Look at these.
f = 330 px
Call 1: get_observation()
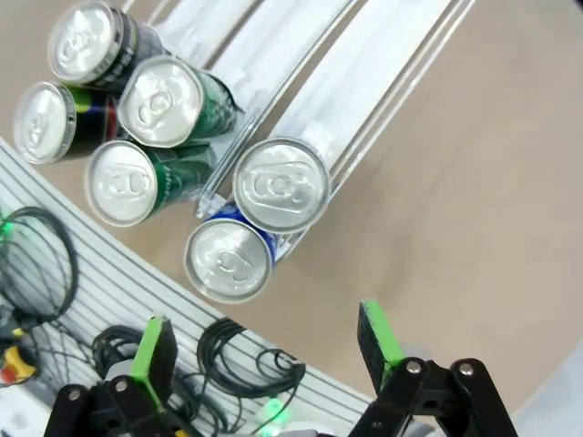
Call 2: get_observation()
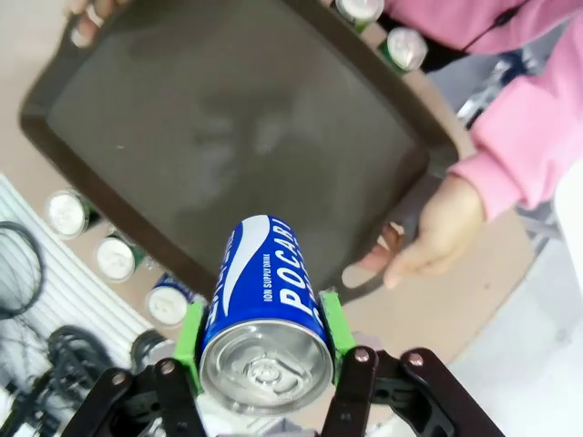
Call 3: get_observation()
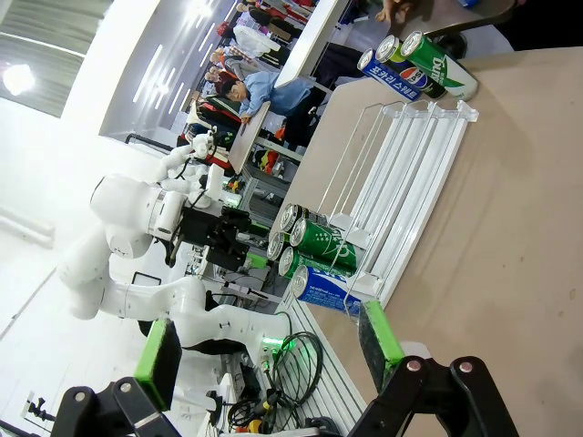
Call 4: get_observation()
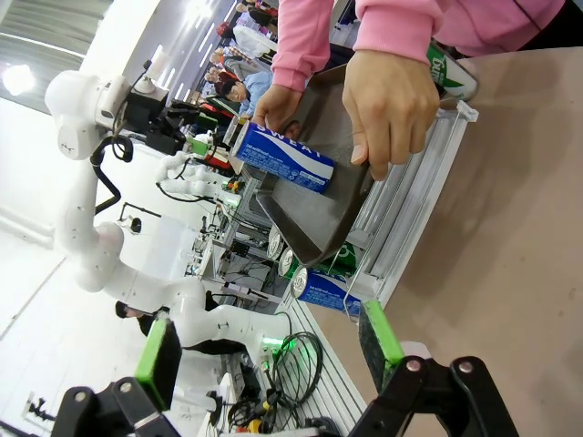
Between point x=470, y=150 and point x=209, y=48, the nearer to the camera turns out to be point x=470, y=150.
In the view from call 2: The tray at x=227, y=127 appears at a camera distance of 30.6 centimetres.
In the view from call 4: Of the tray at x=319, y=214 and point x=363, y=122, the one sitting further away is the tray at x=319, y=214.
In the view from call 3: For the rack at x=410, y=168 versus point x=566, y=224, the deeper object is the rack at x=410, y=168.
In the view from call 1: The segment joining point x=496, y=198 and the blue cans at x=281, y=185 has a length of 26.4 centimetres.
